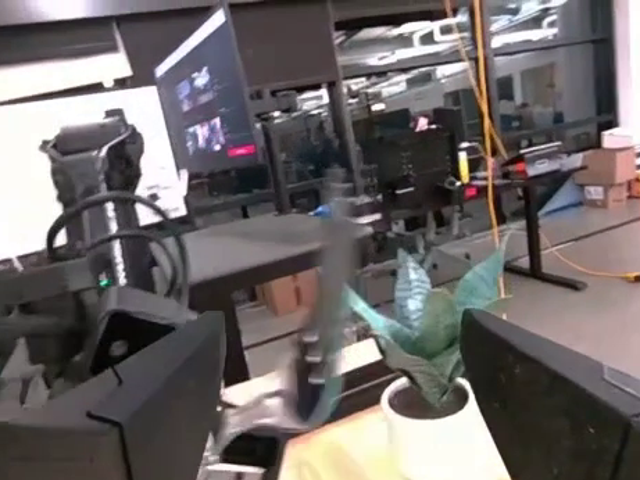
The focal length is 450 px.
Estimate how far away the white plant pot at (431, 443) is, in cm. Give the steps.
Physical span ≈ 8.1 cm
Edges: (390, 432), (474, 434)
Span in pixels = √((474 − 390)² + (434 − 432)²) = 84 px
Depth = focal length × physical span ÷ span in pixels = 450 × 8.1 ÷ 84 = 43.4 cm
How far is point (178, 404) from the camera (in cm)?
7.6
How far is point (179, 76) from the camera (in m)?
1.10
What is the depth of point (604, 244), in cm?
332.2
